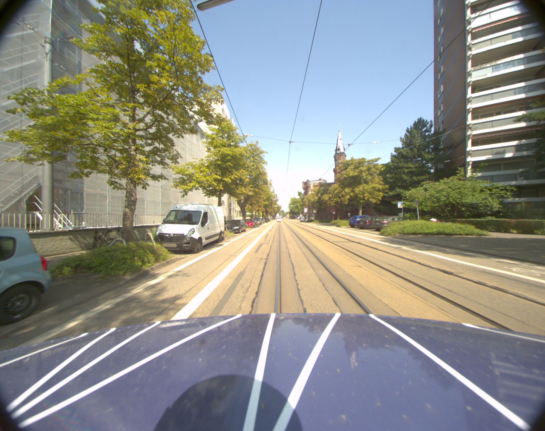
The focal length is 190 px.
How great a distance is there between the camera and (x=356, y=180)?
3278cm

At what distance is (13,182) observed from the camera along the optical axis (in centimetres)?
1134

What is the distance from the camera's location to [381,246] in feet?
38.1

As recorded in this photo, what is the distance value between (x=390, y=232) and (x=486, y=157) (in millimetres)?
14904

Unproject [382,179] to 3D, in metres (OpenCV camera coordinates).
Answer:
(16.24, -5.72, 28.55)

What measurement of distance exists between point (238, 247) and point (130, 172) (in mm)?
6440

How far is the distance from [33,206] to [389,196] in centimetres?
3695

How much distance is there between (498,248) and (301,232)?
48.6ft

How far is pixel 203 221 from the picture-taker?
32.5 feet

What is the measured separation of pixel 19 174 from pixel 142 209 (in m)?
11.5

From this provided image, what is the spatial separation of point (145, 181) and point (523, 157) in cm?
3100

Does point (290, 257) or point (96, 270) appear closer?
point (96, 270)

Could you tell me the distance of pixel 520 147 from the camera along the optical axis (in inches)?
724

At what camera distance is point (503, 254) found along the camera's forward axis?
28.0 feet

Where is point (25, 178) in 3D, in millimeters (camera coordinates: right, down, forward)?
(-17635, -2801, 13605)

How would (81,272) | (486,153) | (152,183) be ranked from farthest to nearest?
1. (486,153)
2. (152,183)
3. (81,272)

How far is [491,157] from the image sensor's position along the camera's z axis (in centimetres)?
1937

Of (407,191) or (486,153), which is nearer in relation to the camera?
(486,153)

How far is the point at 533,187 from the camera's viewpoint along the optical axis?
1861cm

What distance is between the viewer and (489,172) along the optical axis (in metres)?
20.8

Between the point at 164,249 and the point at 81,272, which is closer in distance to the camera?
the point at 81,272

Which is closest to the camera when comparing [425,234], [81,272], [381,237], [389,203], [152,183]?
[81,272]

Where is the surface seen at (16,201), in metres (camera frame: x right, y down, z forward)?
(-15.30, -0.93, 11.41)
